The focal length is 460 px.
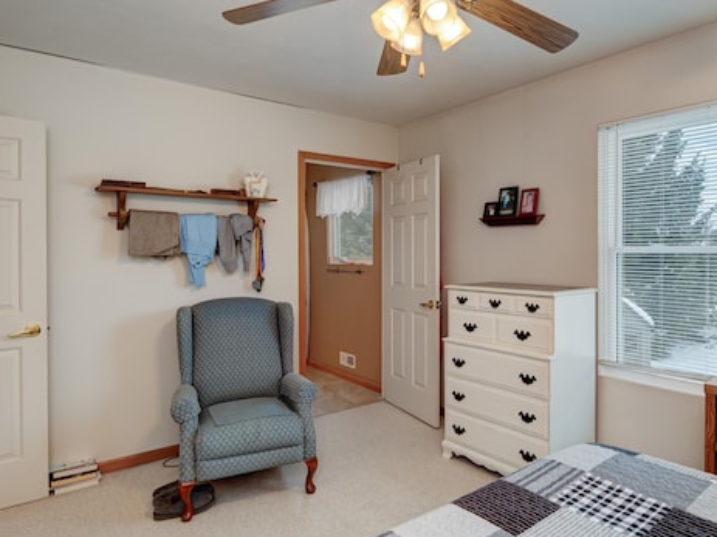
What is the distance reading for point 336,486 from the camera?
9.16 ft

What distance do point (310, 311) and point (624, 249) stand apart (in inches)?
155

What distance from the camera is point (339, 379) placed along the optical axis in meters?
5.16

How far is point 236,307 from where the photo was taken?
3.24 m

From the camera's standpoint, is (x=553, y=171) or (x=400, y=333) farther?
(x=400, y=333)

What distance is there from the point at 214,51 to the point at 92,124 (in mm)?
951

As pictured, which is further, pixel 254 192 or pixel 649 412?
pixel 254 192

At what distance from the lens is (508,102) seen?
3.29 meters

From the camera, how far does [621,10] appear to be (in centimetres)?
211

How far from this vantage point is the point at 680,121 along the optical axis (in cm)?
236

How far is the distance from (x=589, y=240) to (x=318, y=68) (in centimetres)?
204

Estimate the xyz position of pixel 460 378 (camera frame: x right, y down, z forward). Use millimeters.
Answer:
(686, 728, 3025)

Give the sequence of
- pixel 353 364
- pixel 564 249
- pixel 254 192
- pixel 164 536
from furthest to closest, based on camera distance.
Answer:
pixel 353 364 > pixel 254 192 > pixel 564 249 > pixel 164 536

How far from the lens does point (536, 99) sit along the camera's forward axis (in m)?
3.09

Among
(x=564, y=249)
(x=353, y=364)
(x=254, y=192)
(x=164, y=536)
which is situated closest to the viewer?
(x=164, y=536)

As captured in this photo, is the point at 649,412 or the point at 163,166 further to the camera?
the point at 163,166

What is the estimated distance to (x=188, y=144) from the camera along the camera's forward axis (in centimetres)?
343

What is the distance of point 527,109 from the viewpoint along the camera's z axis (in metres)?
3.15

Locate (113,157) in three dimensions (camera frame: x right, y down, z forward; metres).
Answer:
(-1.56, -0.72, 3.19)

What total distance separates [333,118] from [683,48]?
8.54ft

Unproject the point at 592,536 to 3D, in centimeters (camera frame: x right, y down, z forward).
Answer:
(55, 63, 105)

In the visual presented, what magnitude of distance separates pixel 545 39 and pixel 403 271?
8.53 ft

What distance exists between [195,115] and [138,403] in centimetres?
202
